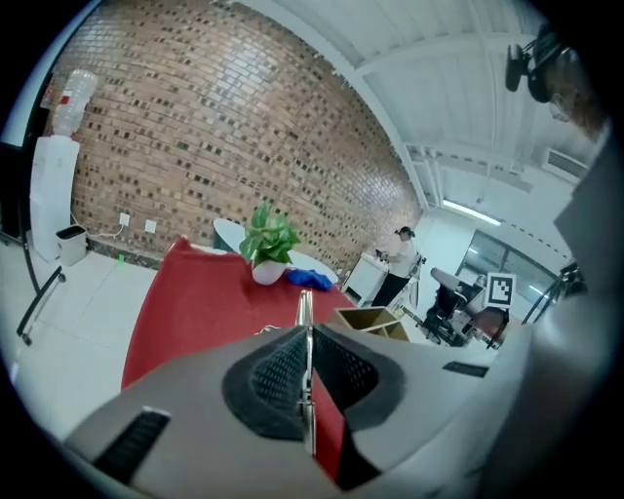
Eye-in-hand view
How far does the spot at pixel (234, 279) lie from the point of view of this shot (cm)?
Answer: Roughly 37.3 cm
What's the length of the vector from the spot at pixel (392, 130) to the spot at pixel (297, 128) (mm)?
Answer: Roughly 1701 mm
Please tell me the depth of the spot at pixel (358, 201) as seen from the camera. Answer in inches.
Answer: Roughly 81.5 in
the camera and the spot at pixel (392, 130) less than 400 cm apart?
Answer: Yep
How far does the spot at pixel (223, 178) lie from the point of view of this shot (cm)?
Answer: Roughly 108.3 cm
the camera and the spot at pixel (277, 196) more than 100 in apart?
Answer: Nope
